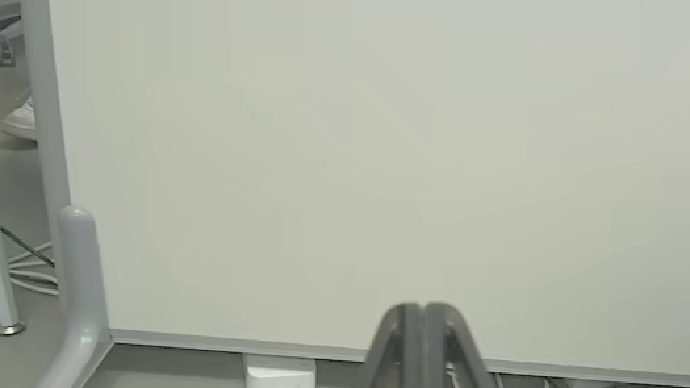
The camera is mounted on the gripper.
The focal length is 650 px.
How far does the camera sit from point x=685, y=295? 29.9in
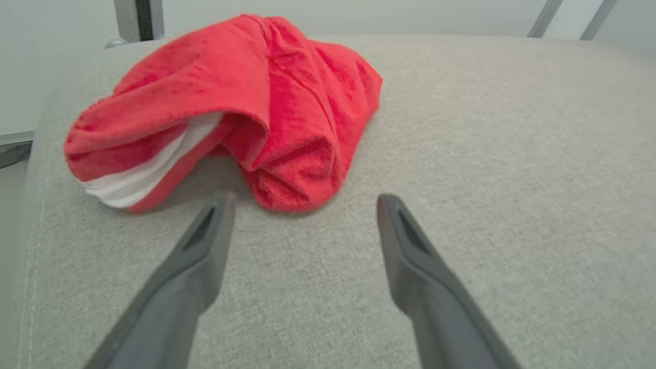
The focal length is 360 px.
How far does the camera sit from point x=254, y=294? 6.6in
